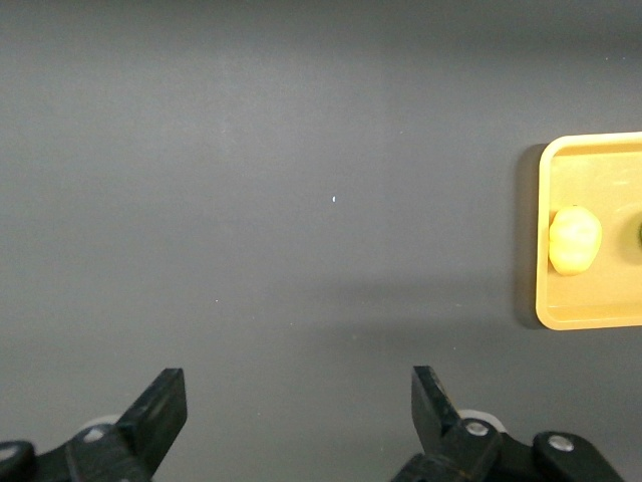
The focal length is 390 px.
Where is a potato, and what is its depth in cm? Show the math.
Position in the image: (574, 239)
Endpoints: (574, 207), (574, 275)
Size in pixels = 275 - 207 = 68 px
True size ~ 8.8 cm
Distance from the camera = focal length * true size / size in pixels = 390 * 8.8 / 68 = 50.5 cm
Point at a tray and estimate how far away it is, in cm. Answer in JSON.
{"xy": [591, 317], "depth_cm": 53.4}
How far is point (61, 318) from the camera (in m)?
0.55
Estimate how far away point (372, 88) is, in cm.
51.3
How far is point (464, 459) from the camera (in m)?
0.09
